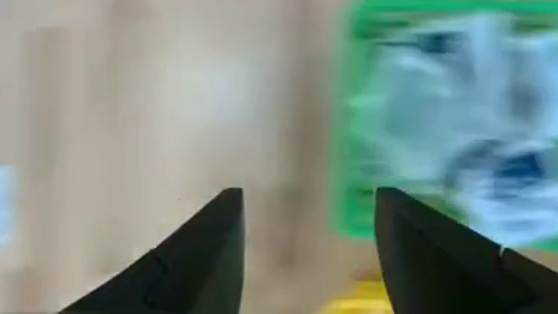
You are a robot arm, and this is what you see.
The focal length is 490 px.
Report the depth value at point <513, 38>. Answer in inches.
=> That's 8.6 in.
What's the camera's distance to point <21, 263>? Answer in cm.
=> The depth is 31.5 cm.
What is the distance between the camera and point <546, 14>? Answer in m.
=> The camera is 0.214 m from point <546, 14>.
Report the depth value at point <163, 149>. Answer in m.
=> 0.297 m from the camera.
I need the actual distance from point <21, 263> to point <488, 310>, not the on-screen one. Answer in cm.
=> About 32.0 cm apart.
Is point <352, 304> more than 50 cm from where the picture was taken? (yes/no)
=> No.
